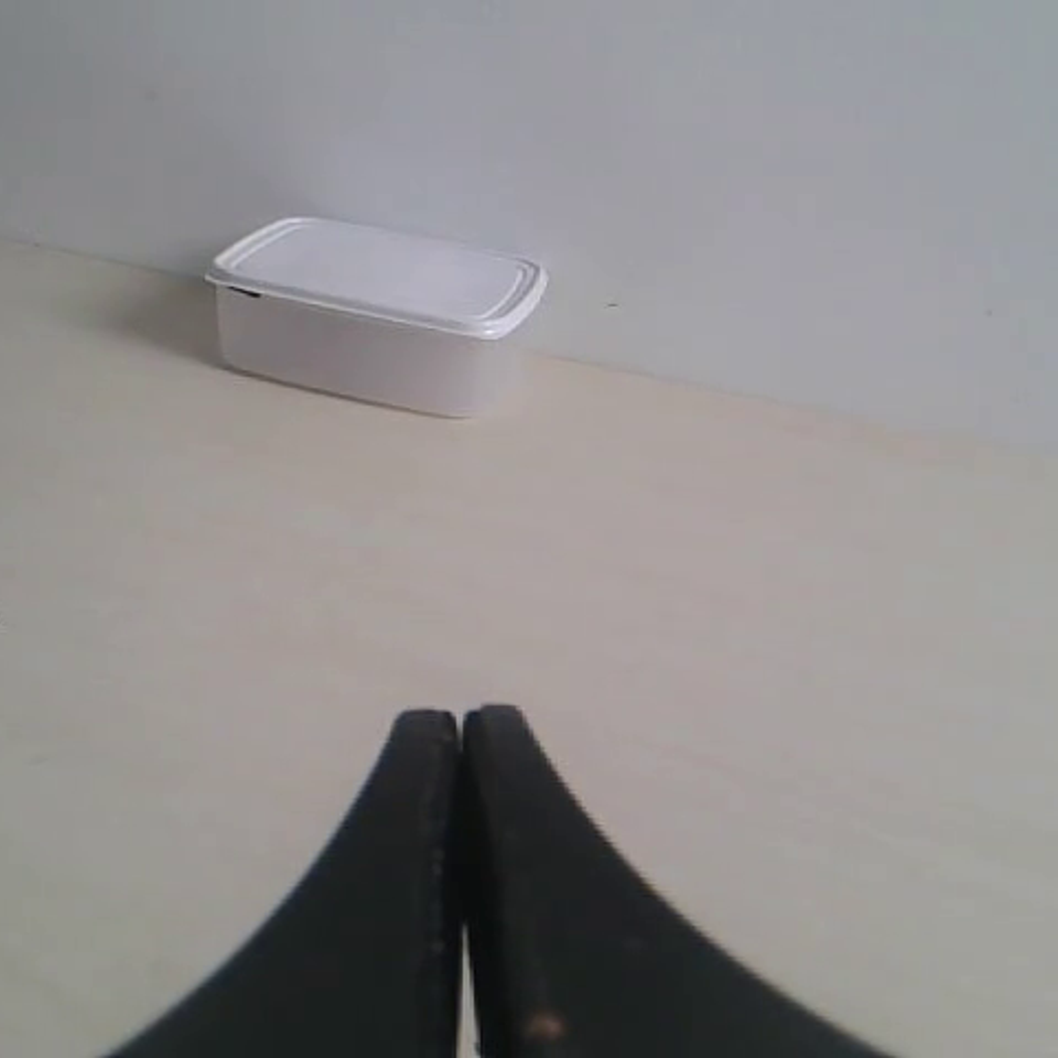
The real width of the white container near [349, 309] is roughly 17 centimeters.
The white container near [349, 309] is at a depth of 61 centimeters.
